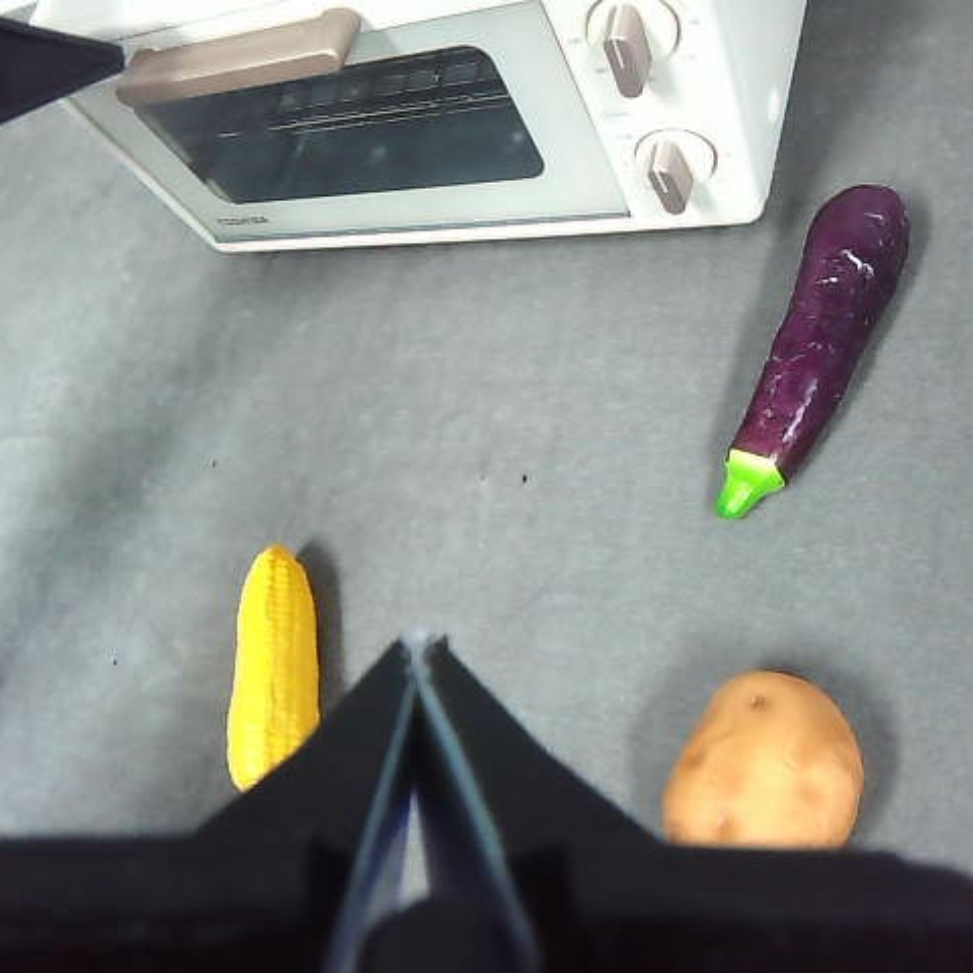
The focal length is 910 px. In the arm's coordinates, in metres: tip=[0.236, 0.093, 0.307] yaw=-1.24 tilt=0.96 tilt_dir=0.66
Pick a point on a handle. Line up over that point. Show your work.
Handle: pixel (303, 49)
Going straight down, the gripper lands at: (723, 886)
Offset right in the image ≈ -0.099 m
Offset up in the image ≈ 0.310 m
Image right, in the arm's axes = (cos(yaw), sin(yaw)) = (cos(-1.24), sin(-1.24)) = (0.325, -0.946)
Image up, in the arm's axes = (-sin(yaw), cos(yaw)) = (0.946, 0.325)
Move = offset right × image right + offset up × image up = -0.099 × (0.325, -0.946) + 0.310 × (0.946, 0.325) = (0.261, 0.194) m
Goal = tip + move = (0.236, 0.093) + (0.261, 0.194) = (0.497, 0.287) m
Length of the move = √(0.261² + 0.194²) = 0.325 m
Already lined up (within 0.02 m)? 0.325 ≥ 0.02, so no
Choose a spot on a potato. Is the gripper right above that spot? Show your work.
Potato: pixel (767, 775)
Going straight down, the gripper lands at: (723, 886)
Offset right in the image ≈ 0.027 m
Offset up in the image ≈ 0.030 m
Image right, in the arm's axes = (cos(yaw), sin(yaw)) = (cos(-1.24), sin(-1.24)) = (0.325, -0.946)
Image up, in the arm's axes = (-sin(yaw), cos(yaw)) = (0.946, 0.325)
Move = offset right × image right + offset up × image up = 0.027 × (0.325, -0.946) + 0.030 × (0.946, 0.325) = (0.037, -0.016) m
Goal = tip + move = (0.236, 0.093) + (0.037, -0.016) = (0.273, 0.077) m
Length of the move = √(0.037² + (-0.016)²) = 0.040 m
Lined up (within 0.02 m)? 0.040 ≥ 0.02, so no
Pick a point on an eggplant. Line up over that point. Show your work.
Eggplant: pixel (858, 238)
Going straight down, the gripper lands at: (723, 886)
Offset right in the image ≈ 0.105 m
Offset up in the image ≈ 0.256 m
Image right, in the arm's axes = (cos(yaw), sin(yaw)) = (cos(-1.24), sin(-1.24)) = (0.325, -0.946)
Image up, in the arm's axes = (-sin(yaw), cos(yaw)) = (0.946, 0.325)
Move = offset right × image right + offset up × image up = 0.105 × (0.325, -0.946) + 0.256 × (0.946, 0.325) = (0.276, -0.016) m
Goal = tip + move = (0.236, 0.093) + (0.276, -0.016) = (0.512, 0.077) m
Length of the move = √(0.276² + (-0.016)²) = 0.276 m
Already lined up (within 0.02 m)? 0.276 ≥ 0.02, so no
